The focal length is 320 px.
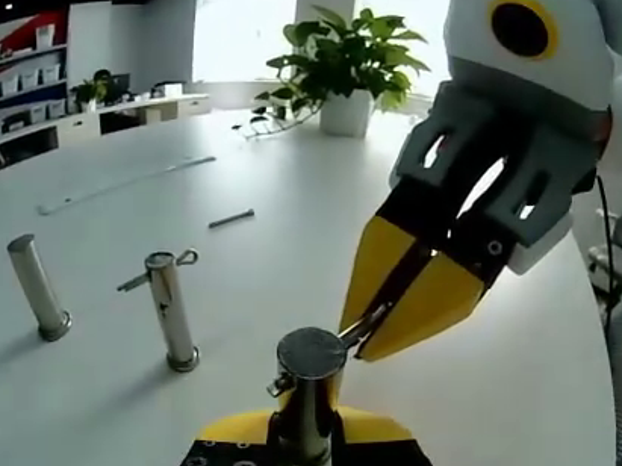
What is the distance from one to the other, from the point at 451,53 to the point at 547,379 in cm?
19.5

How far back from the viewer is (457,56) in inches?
4.60

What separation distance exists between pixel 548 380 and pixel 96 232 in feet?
1.300

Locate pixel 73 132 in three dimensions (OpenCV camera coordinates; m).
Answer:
(-1.917, -0.900, 2.019)

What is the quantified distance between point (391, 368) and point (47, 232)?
354 mm

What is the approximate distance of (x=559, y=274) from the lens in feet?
0.895

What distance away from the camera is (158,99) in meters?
2.895

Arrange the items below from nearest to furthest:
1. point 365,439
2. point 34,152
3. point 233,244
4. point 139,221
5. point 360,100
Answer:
point 365,439 → point 233,244 → point 139,221 → point 360,100 → point 34,152

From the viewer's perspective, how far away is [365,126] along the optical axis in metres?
0.799

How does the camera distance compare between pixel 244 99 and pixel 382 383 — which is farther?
pixel 244 99

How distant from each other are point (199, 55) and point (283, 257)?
4.303 metres

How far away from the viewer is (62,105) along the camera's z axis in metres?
3.429

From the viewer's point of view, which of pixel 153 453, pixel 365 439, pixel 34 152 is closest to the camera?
pixel 365 439

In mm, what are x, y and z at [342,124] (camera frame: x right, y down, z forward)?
(81, -274, 778)

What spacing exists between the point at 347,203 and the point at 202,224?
6.43 inches

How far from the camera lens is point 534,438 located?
11.3 cm

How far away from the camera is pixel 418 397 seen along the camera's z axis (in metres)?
0.142

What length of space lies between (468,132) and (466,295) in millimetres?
71

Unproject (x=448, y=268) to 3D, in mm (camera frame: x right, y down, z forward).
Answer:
(46, 11, 101)

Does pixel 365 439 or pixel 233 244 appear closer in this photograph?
pixel 365 439

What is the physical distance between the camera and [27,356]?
127 mm

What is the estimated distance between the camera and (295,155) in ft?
1.852

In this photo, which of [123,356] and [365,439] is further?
[123,356]
